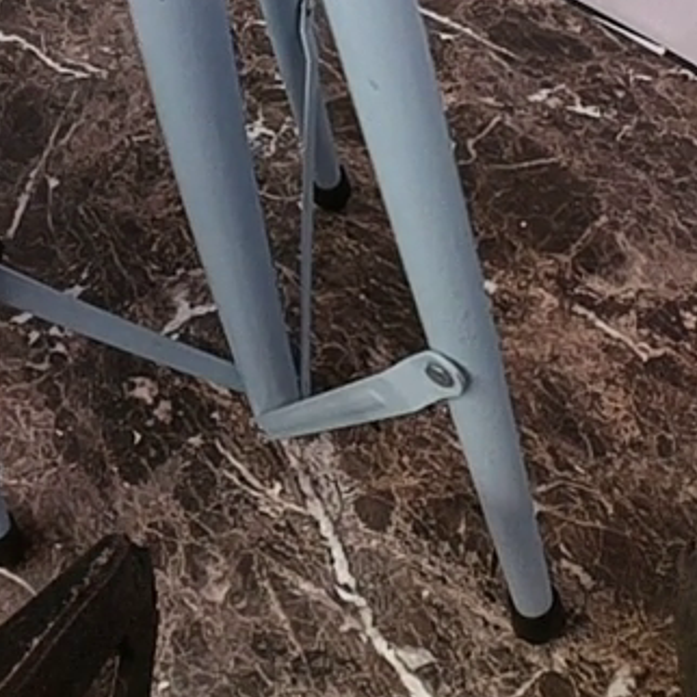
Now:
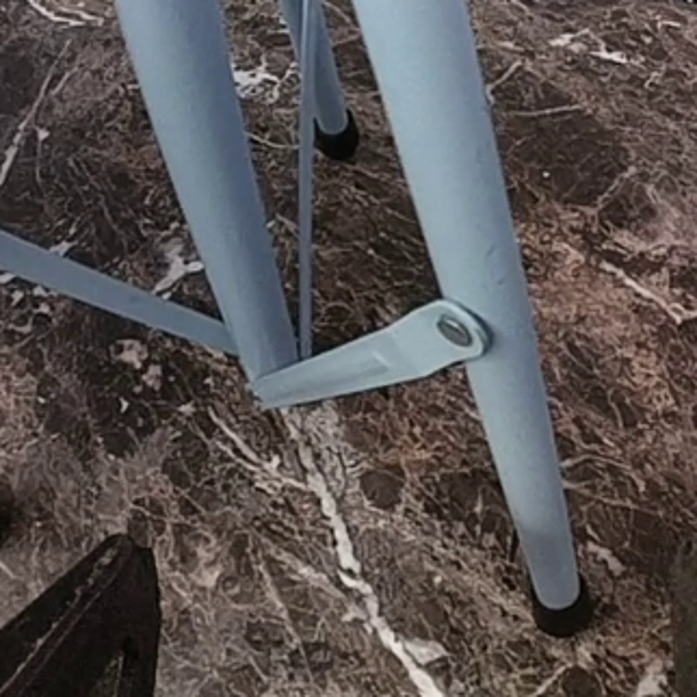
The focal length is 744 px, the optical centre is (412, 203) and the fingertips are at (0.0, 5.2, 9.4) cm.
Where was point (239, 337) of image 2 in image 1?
[247, 377]
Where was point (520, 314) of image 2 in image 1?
[493, 361]
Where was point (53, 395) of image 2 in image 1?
[70, 427]
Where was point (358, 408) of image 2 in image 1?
[352, 439]
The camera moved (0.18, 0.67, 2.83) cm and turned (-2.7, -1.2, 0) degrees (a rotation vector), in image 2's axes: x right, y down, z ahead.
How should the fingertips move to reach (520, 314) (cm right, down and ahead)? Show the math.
Match in image 1: (493, 361)
Lens distortion: small
With the camera's turn undone = (493, 361) rotated by (2.7, 1.2, 0) degrees = (508, 325)
Disparity in x = 508 − 520 = -12 px
Pixels from centre = 508 − 412 = 96 px
Depth = (focal length × move right − pixels from centre × move ahead) ÷ disparity = (744 × 0.18 − 96 × 2.83) ÷ (-12) = (133.92 − 271.68) ÷ (-12) = -137.76 ÷ (-12) = 11.5 cm
Right of the camera = (x − centre x) × depth ÷ focal length = (520 − 412) × 11.5 ÷ 744 = 1.7 cm
Down from the camera = (y − centre y) × depth ÷ focal length = (314 − 203) × 11.5 ÷ 744 = 1.7 cm
Offset = (right, down, depth) − fingertips = (1.7, 1.7, 11.5) − (0.0, 5.2, 9.4) = (1.7, -3.5, 2.1) cm
Between the fingers? no
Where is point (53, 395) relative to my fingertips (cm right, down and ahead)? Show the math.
Match in image 1: (70, 427)
Lens distortion: significant, but it mostly cancels in the depth
With the camera's turn undone = (70, 427) rotated by (2.7, 1.2, 0) degrees = (93, 387)
Disparity in x = 93 − 53 = 40 px
Pixels from centre = 93 − 412 = -319 px
Depth = (focal length × move right − pixels from centre × move ahead) ÷ disparity = (744 × 0.18 − (-319) × 2.83) ÷ 40 = (133.92 − (-902.77)) ÷ 40 = 1036.69 ÷ 40 = 25.9 cm
Right of the camera ≈ -13.9 cm
Down from the camera ≈ 7.5 cm
Offset = (right, down, depth) − fingertips = (-13.9, 7.5, 25.9) − (0.0, 5.2, 9.4) = (-13.9, 2.3, 16.5) cm
Between the fingers? no
